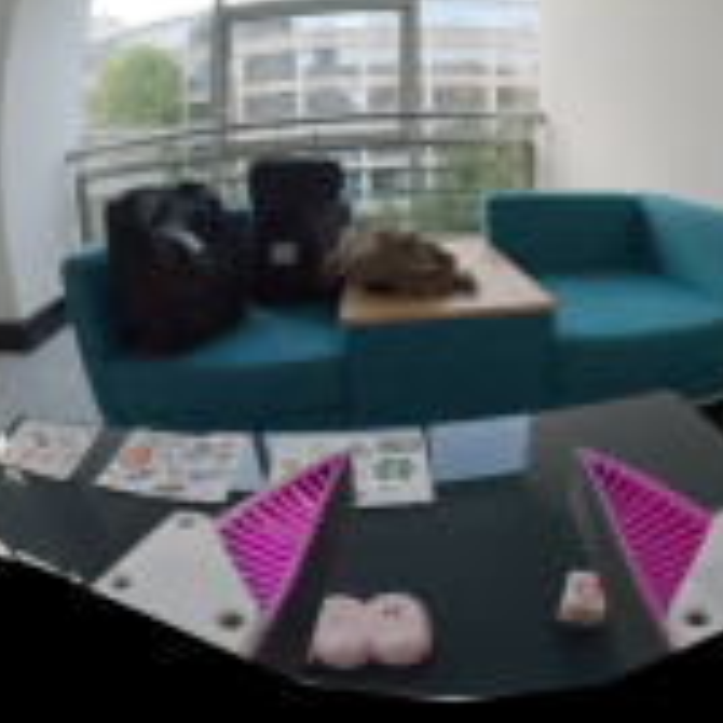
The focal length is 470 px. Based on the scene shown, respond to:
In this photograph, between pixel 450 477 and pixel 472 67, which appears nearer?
pixel 450 477

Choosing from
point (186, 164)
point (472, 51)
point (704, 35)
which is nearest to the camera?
point (704, 35)

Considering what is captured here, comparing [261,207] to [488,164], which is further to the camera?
[488,164]

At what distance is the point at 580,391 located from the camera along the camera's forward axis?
1016mm

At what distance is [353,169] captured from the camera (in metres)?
2.784

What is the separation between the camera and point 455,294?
103.3 centimetres

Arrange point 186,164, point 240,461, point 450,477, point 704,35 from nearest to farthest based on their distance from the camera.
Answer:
point 450,477
point 240,461
point 704,35
point 186,164

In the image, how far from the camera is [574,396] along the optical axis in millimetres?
1021

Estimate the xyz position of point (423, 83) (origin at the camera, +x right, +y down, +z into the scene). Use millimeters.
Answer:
(335, -1719, 2566)

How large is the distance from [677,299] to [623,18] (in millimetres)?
1302

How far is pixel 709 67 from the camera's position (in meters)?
0.956

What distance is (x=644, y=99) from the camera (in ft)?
4.550

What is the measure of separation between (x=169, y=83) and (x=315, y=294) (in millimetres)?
2401

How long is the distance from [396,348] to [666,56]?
1.459 metres

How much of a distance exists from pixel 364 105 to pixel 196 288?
2.180 meters

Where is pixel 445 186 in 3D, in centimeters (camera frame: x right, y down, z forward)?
(50.8, -109.6, 278.9)

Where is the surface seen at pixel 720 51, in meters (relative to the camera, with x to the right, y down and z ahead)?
(1.063, -0.911, 0.878)

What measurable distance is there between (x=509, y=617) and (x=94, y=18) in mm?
4045

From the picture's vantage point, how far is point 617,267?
1.491m

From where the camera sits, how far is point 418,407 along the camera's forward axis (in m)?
1.036

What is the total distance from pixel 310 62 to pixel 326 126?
46.3cm

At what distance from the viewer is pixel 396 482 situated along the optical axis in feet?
1.919

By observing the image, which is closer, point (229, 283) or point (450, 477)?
point (450, 477)
